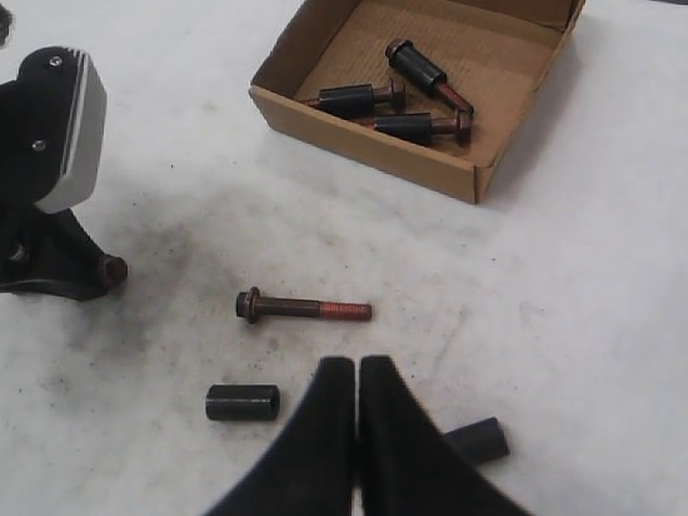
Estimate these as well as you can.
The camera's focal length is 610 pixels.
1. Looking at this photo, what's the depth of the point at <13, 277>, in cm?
30.6 centimetres
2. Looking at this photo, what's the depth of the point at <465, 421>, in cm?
30.6 centimetres
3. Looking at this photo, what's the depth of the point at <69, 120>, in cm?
24.2 centimetres
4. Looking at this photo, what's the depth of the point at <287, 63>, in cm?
39.9 centimetres
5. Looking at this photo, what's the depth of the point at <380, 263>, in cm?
35.1 centimetres
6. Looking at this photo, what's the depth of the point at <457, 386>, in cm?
31.4 centimetres
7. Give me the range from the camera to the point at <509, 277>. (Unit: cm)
33.4 centimetres
